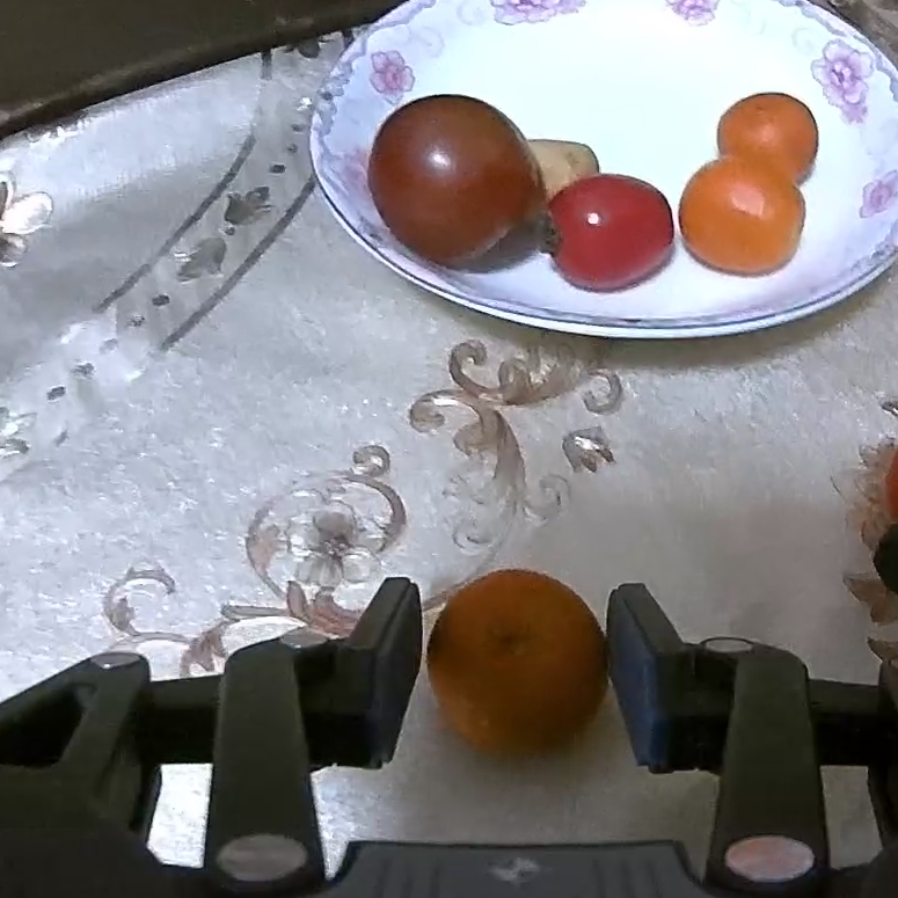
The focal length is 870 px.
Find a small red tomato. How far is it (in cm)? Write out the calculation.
Pixel: (612, 226)
Edges: (611, 174), (611, 290)
Span in the image = 290 - 174 = 116 px
Actual span ≈ 2.9 cm
Depth = focal length · actual span / span in the image = 870 · 2.9 / 116 = 21.8 cm
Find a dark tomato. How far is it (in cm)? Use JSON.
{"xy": [451, 169], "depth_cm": 19.8}
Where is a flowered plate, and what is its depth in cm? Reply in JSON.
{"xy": [625, 53], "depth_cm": 28.4}
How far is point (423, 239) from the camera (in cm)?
20.6
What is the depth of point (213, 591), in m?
0.185
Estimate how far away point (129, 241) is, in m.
0.251
